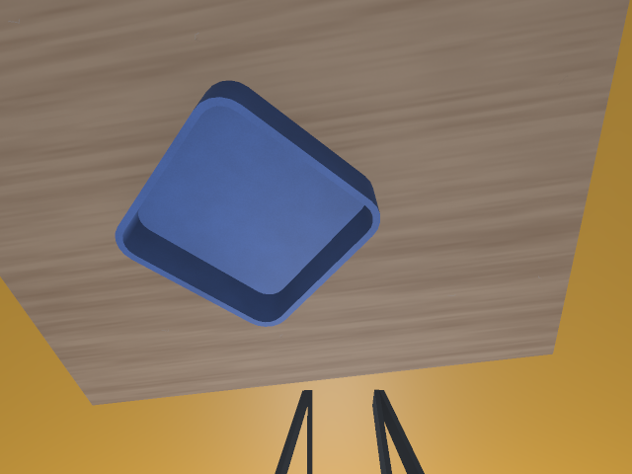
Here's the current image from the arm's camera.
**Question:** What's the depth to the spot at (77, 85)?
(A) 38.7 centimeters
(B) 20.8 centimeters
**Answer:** (B)

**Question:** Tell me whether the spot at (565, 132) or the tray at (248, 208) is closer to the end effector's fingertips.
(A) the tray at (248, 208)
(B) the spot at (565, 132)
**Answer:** (A)

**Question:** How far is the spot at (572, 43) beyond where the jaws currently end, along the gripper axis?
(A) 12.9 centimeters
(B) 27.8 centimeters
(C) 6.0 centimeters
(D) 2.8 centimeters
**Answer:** (A)

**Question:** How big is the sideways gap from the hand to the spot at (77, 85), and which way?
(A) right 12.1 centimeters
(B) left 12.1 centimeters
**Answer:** (B)

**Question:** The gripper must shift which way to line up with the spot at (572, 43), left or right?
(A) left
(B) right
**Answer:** (B)

